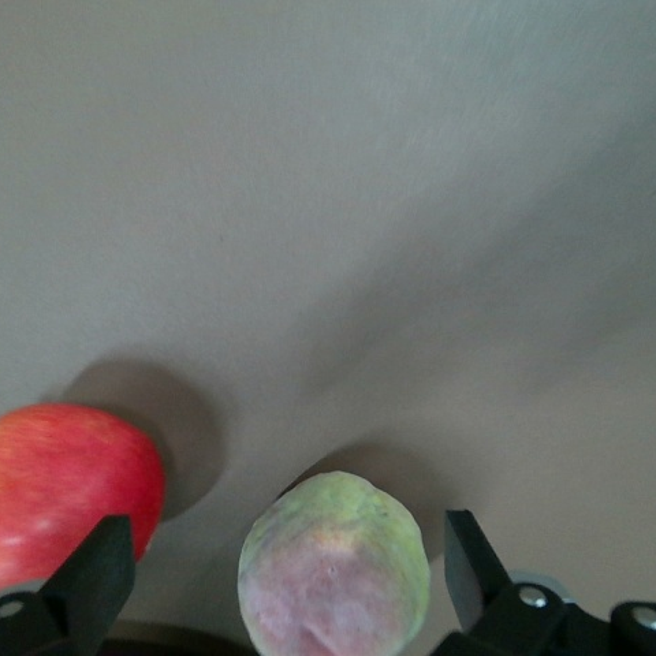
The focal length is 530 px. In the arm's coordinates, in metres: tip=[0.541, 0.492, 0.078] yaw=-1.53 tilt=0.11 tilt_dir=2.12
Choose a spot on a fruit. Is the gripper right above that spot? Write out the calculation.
Fruit: pixel (335, 573)
Where the gripper would land: (314, 437)
Offset right in the image ≈ 0.014 m
Offset up in the image ≈ -0.022 m
Image right, in the arm's axes = (cos(yaw), sin(yaw)) = (cos(-1.53), sin(-1.53)) = (0.041, -0.999)
Image up, in the arm's axes = (-sin(yaw), cos(yaw)) = (0.999, 0.041)
Move = offset right · image right + offset up · image up = 0.014 · (0.041, -0.999) + (-0.022) · (0.999, 0.041) = (-0.021, -0.015) m
New position = tip + move = (0.541, 0.492) + (-0.021, -0.015) = (0.520, 0.477) m
Length of the move = √((-0.021)² + (-0.015)²) = 0.026 m
Lined up (within 0.02 m)? 0.026 ≥ 0.02, so no
